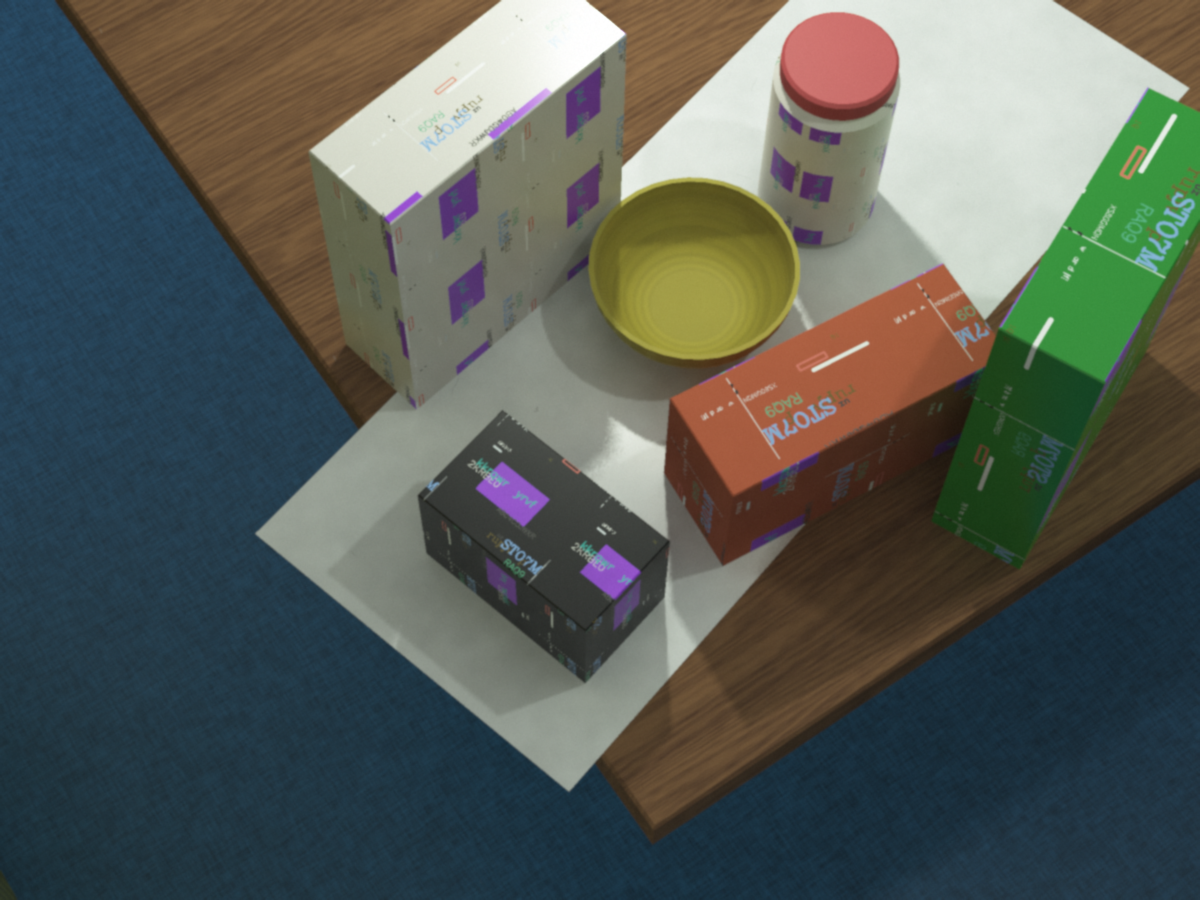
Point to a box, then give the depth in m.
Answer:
(1077,333), 1.043 m

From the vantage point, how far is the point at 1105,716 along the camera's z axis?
85.08 inches

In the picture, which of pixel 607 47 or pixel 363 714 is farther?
pixel 363 714

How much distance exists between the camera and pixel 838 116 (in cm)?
120.2

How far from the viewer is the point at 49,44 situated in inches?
98.58

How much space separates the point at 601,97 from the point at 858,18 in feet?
0.520

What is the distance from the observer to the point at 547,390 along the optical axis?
4.194ft

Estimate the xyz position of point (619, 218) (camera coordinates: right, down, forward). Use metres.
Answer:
(0.011, -0.135, 1.283)

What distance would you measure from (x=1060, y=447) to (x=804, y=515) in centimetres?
17.8

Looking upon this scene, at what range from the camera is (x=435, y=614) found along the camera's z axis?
1216mm

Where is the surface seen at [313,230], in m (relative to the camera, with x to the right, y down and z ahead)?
(-0.172, -0.132, 1.325)

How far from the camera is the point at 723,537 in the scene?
3.939 feet

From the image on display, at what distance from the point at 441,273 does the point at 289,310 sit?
16.2 cm

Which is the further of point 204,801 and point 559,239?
point 204,801

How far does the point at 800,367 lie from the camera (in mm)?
1181

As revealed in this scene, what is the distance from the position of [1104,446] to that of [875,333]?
171mm

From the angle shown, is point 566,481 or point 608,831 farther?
point 608,831

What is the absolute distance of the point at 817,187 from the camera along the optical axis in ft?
4.140
